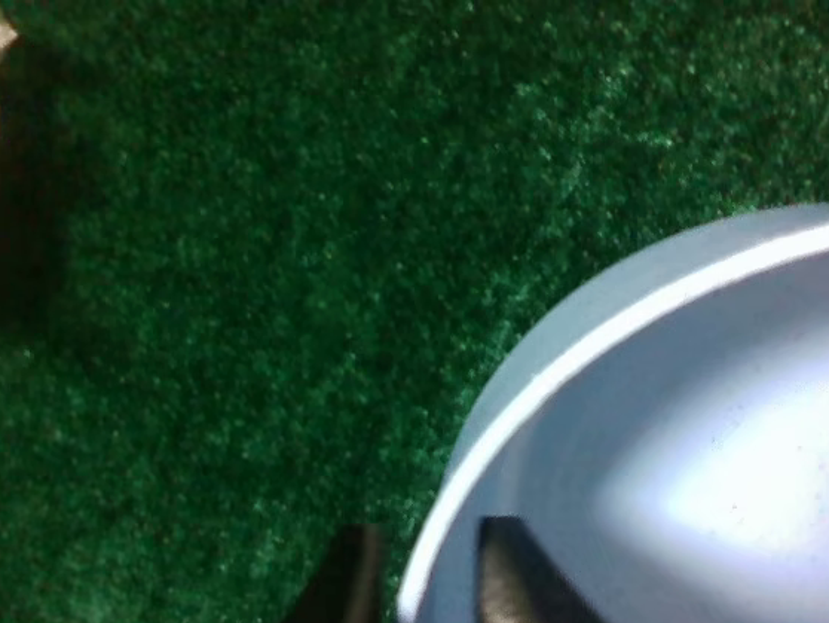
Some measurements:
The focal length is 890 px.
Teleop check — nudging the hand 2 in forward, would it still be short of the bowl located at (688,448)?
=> no
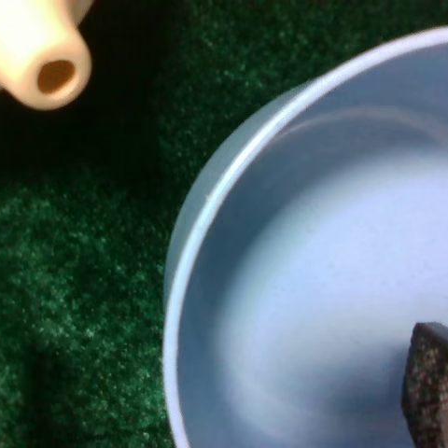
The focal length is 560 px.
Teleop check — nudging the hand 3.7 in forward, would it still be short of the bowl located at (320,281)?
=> no
